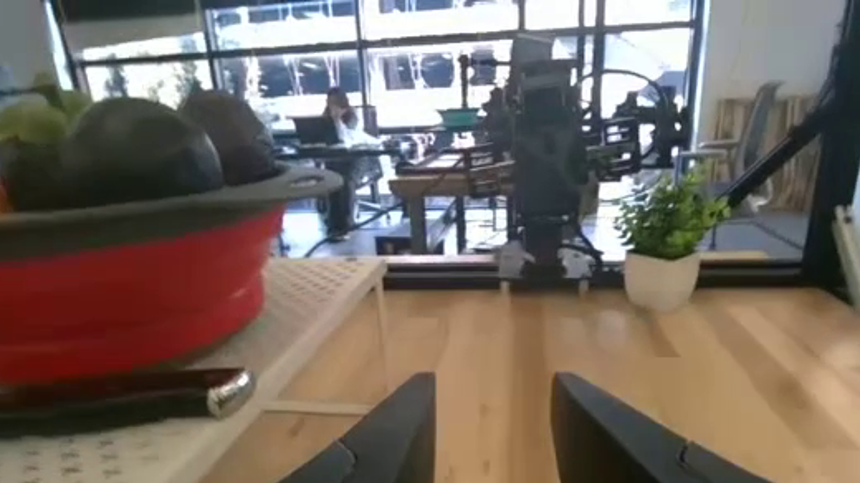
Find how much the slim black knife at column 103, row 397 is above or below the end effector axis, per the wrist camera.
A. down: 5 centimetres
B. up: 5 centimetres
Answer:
A
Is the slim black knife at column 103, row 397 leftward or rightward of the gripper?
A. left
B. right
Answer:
A
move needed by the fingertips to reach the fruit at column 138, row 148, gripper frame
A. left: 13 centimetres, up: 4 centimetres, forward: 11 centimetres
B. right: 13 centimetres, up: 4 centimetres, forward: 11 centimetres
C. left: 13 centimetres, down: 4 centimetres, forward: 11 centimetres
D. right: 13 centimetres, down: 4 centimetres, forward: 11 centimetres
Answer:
A
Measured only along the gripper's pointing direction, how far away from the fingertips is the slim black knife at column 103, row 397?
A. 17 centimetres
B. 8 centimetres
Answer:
B
